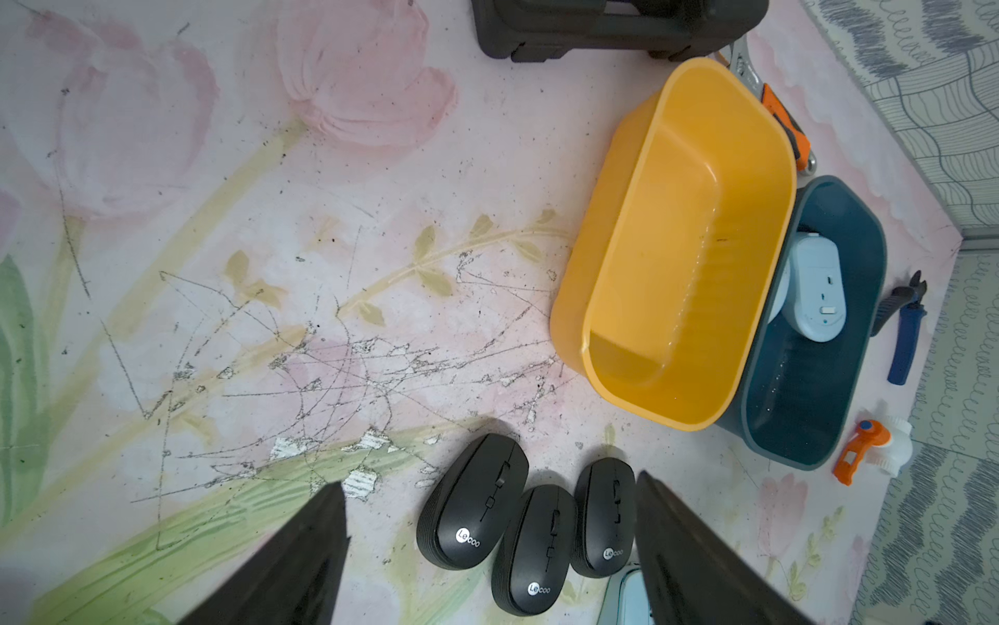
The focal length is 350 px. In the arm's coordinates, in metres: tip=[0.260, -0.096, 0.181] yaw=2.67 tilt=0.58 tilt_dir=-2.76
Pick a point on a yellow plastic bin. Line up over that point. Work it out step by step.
Yellow plastic bin: at (661, 298)
Going straight down, the gripper lands at: (402, 372)
Gap right in the picture ≈ 0.239 m
Gap up in the picture ≈ 0.046 m
Picture right, in the arm's axes = (cos(yaw), sin(yaw)) = (cos(2.67), sin(2.67)) = (-0.891, 0.454)
Picture up, in the arm's axes = (-sin(yaw), cos(yaw)) = (-0.454, -0.891)
Move = gap right × picture right + gap up × picture up = 0.239 × (-0.891, 0.454) + 0.046 × (-0.454, -0.891) = (-0.234, 0.068) m
Goal = tip + move = (0.260, -0.096) + (-0.234, 0.068) = (0.026, -0.028) m
Length of the move = √((-0.234)² + 0.068²) = 0.244 m
Already lined up (within 0.02 m)? 0.244 ≥ 0.02, so no
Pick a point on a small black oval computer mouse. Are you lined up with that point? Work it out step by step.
Small black oval computer mouse: at (605, 487)
Going straight down, the gripper lands at: (402, 372)
Gap right in the picture ≈ 0.165 m
Gap up in the picture ≈ -0.104 m
Picture right, in the arm's axes = (cos(yaw), sin(yaw)) = (cos(2.67), sin(2.67)) = (-0.891, 0.454)
Picture up, in the arm's axes = (-sin(yaw), cos(yaw)) = (-0.454, -0.891)
Move = gap right × picture right + gap up × picture up = 0.165 × (-0.891, 0.454) + (-0.104) × (-0.454, -0.891) = (-0.100, 0.168) m
Goal = tip + move = (0.260, -0.096) + (-0.100, 0.168) = (0.160, 0.072) m
Length of the move = √((-0.100)² + 0.168²) = 0.196 m
Lined up (within 0.02 m)? 0.196 ≥ 0.02, so no
